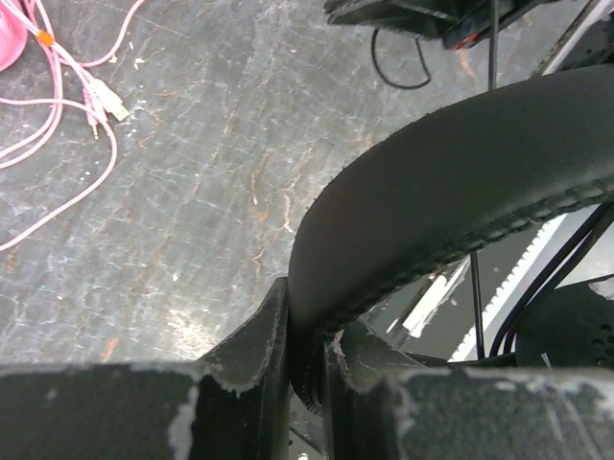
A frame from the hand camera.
Question: Tell me how far it is between pixel (525, 140) and pixel (405, 118). Give it in inches. Leave out the unit.
Answer: 16

Question: What's the additional depth of pixel (247, 92) compared with pixel (369, 245)? Give it in inches. Leave out the unit.
Answer: 14

Question: I need to know if pixel (347, 32) is closer than 8.5 in to the camera. (yes/no)
Answer: no

Question: Report the depth value at pixel (405, 118). Give it in inches. Leave out the unit.
Answer: 18

Question: How far away from the viewer does pixel (218, 272) sit? Give it in inches. Leave out the unit.
Answer: 17

Question: closer one? pixel (208, 318) / pixel (525, 140)
Answer: pixel (525, 140)

Question: From pixel (247, 92), how far is pixel (208, 318)? Give it in inches. Leave out the unit.
Answer: 9

Question: Give the 3D distance separating pixel (369, 245) and pixel (347, 32). Give it in inches. Leave out the unit.
Answer: 17

